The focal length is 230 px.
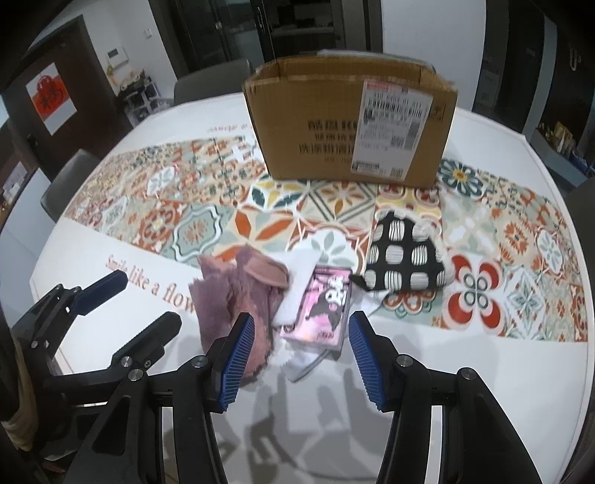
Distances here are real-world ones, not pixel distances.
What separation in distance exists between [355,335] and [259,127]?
242mm

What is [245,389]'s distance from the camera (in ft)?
0.61

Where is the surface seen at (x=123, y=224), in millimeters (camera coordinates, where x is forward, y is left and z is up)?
(337, 337, 60)

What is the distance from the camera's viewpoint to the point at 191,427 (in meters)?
0.05

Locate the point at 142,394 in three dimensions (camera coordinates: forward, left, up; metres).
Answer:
(0.056, 0.057, -0.049)

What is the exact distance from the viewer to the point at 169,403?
64 millimetres

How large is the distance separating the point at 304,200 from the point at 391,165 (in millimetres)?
120

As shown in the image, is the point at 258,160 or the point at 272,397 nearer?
the point at 272,397

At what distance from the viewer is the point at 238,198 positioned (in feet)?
1.02

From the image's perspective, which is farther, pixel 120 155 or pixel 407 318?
pixel 120 155

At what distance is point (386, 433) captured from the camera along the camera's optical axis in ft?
0.48

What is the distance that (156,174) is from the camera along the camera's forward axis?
0.40m

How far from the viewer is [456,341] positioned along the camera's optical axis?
176mm

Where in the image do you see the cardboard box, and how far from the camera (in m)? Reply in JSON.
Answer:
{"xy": [345, 122], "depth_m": 0.213}

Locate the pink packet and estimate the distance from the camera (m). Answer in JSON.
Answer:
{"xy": [319, 308], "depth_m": 0.184}

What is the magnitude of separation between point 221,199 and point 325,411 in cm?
29.9

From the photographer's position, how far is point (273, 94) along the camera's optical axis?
0.20 m

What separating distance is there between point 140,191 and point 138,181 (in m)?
0.06

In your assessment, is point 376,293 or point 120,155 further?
point 120,155
